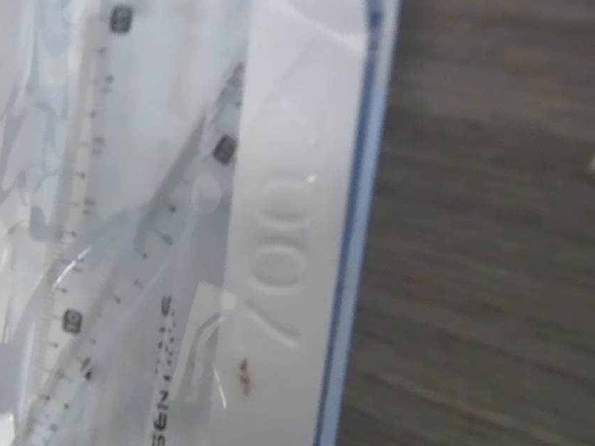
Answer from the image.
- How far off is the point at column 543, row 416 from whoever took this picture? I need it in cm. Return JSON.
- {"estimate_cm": 9}
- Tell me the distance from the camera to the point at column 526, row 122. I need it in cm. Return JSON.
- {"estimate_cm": 9}
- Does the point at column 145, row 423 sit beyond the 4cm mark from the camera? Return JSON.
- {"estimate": true}
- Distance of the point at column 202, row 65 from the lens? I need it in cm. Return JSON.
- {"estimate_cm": 9}
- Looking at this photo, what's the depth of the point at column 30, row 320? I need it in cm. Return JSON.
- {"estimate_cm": 9}
